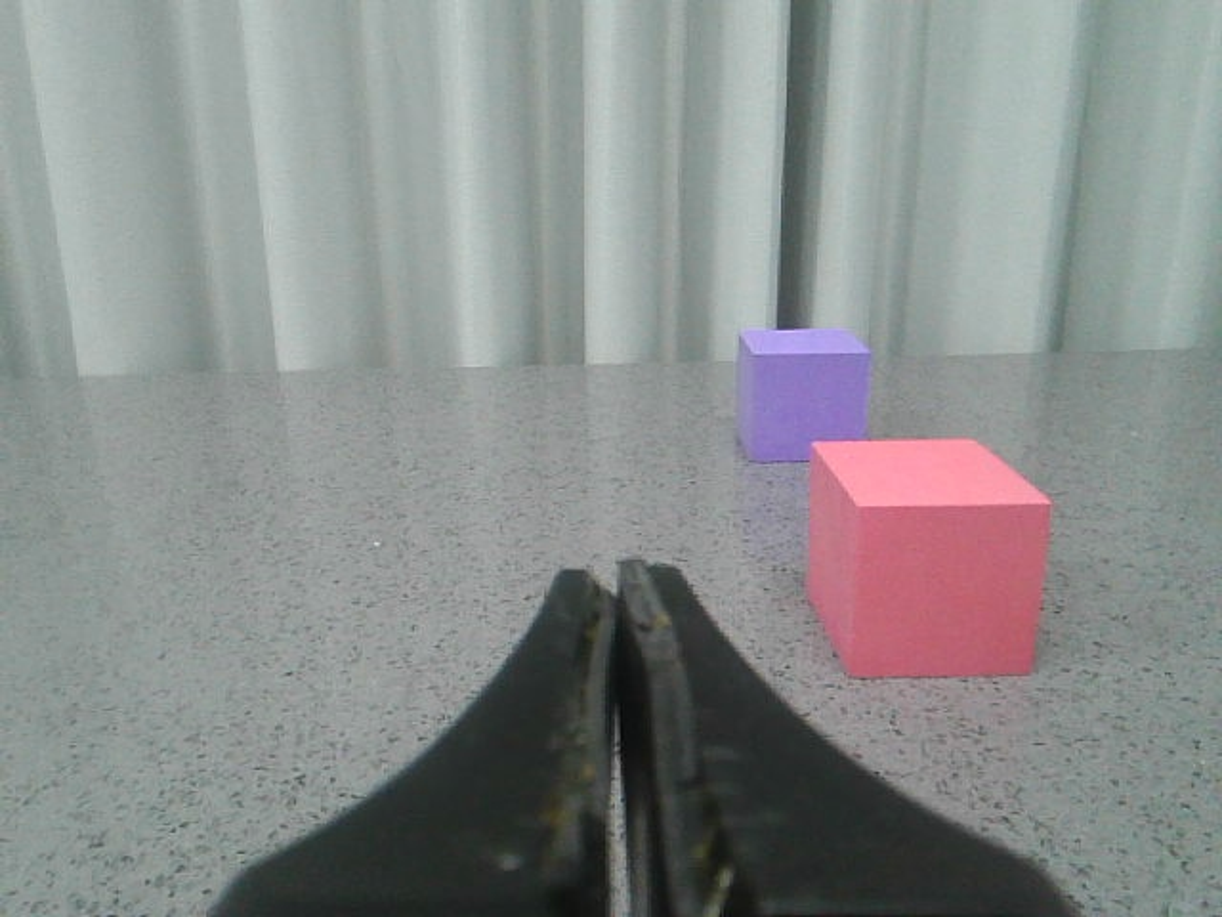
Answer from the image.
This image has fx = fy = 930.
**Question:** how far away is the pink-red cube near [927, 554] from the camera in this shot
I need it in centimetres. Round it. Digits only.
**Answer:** 29

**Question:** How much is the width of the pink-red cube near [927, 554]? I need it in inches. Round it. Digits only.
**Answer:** 3

